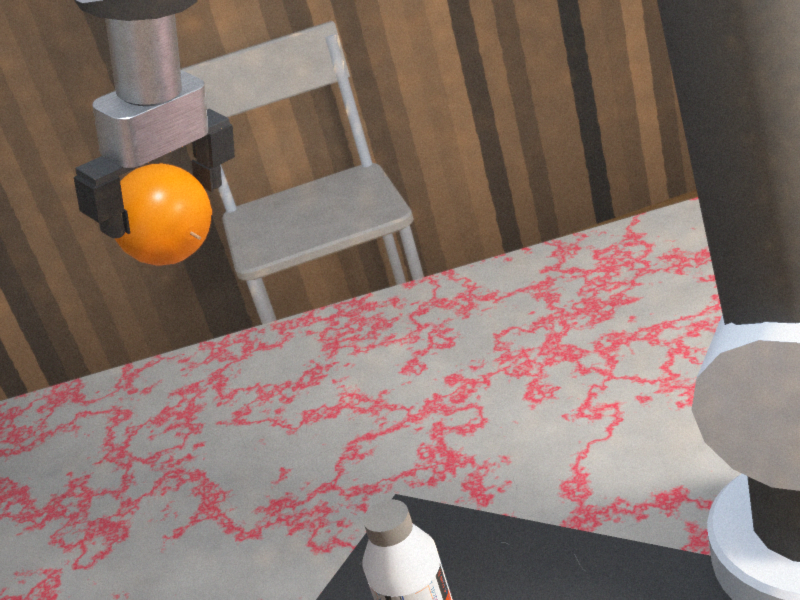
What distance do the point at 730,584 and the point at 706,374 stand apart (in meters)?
0.17

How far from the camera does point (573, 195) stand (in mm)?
3184

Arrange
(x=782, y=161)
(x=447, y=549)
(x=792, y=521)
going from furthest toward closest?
1. (x=447, y=549)
2. (x=792, y=521)
3. (x=782, y=161)

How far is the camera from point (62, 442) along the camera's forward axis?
109.3 centimetres

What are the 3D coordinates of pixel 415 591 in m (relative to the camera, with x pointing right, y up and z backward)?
(0.010, -0.188, -0.691)

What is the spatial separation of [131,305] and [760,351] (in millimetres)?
2595

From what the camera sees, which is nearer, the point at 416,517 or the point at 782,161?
the point at 782,161

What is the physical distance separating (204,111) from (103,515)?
400 millimetres

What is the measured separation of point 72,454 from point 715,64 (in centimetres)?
77.4

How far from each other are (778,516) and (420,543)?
225mm

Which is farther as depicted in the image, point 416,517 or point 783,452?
point 416,517

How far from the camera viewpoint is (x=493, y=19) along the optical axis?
2895 millimetres

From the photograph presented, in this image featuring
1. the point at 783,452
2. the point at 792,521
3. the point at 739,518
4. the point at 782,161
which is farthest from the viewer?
the point at 739,518

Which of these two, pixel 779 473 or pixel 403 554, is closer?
pixel 779 473

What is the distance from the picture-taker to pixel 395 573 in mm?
685

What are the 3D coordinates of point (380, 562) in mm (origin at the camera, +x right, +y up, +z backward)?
(-13, -169, -688)

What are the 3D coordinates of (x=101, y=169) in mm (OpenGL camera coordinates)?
(-210, 92, -753)

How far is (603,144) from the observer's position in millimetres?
3135

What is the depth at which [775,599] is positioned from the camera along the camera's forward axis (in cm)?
66.4

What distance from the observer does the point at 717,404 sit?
0.62 m

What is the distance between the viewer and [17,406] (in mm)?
1183

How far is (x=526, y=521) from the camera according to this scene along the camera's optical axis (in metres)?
0.82

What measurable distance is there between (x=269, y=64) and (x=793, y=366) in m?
2.26
